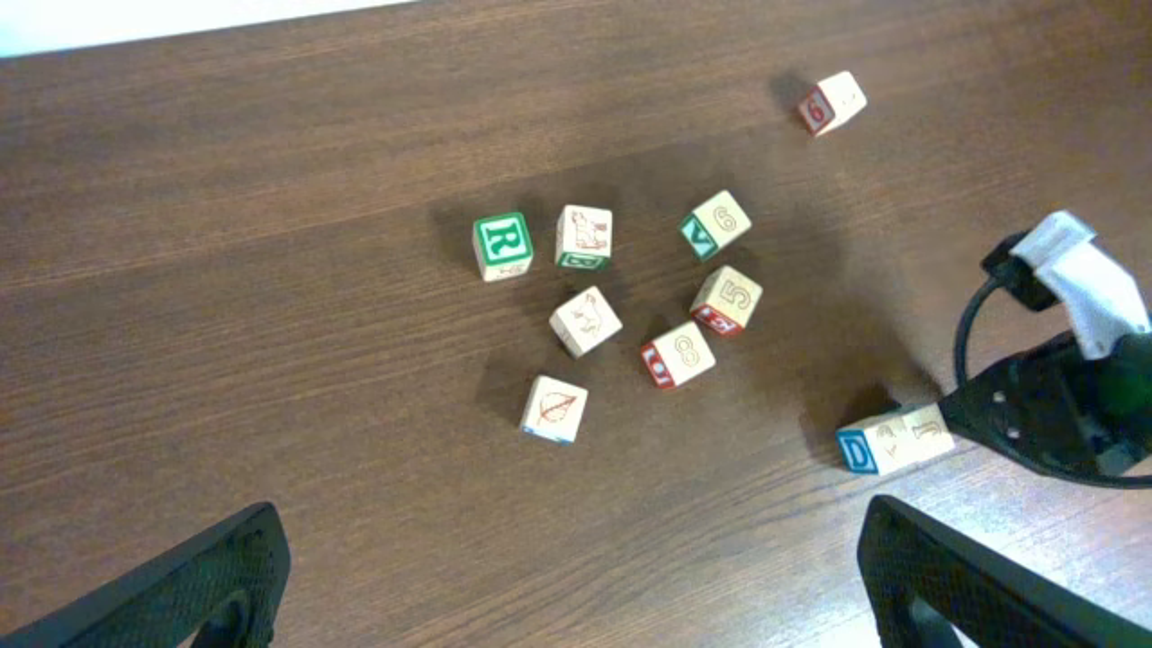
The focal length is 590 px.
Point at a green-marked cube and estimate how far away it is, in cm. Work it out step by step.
Pixel: (501, 242)
Opposite edges: (496, 217), (508, 277)
Apparent span = √((508 − 496)² + (277 − 217)²) = 61 px
Actual span ≈ 3.7 cm
Depth = focal length × actual span ÷ apparent span = 590 × 3.7 ÷ 61 = 35.8 cm
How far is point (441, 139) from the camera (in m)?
0.389
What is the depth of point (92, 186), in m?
0.340
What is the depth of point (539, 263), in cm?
38.3
